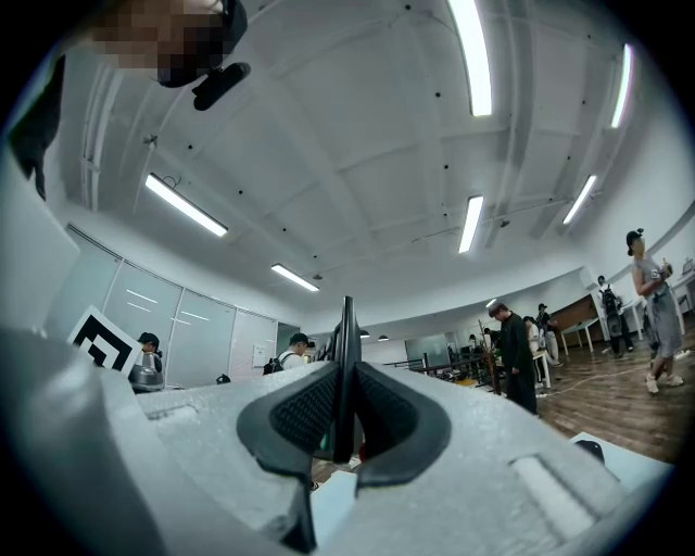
**Give the depth of the spot at [354, 182] relative to the camera. Measure in m. Use a full sentence.**
The image puts the spot at [354, 182] at a depth of 2.25 m.

**how far is it the spot at [302, 180] to the spot at [241, 364]
Measure in m. Use a full sentence.**
The distance separating the spot at [302, 180] and the spot at [241, 364] is roughly 3.36 m.

**Estimate the real-world distance between the spot at [279, 203] and the spot at [367, 174]. Measure in m. Use a full sentence.**
In the real scene, the spot at [279, 203] and the spot at [367, 174] are separated by 1.48 m, point to point.

**Report the depth value at the spot at [302, 180]. Measure in m. Use a full sentence.**
Relative to the camera, the spot at [302, 180] sits at a depth of 2.14 m.

**closest to cam between the spot at [241, 364] and the spot at [367, 174]? Use a full sentence.**
Looking at the spot at [241, 364] and the spot at [367, 174], the camera sits closer to the spot at [367, 174].

**How far does the camera sit from the spot at [234, 235], in m? Use a full sentence.**
The spot at [234, 235] has a depth from the camera of 2.80 m.

**i need the depth for the spot at [279, 203]
Measure in m. Use a full sentence.**
The spot at [279, 203] sits 2.45 m from the camera.

**Given 2.7 m, is the spot at [288, 311] nearer the camera than that?**
no

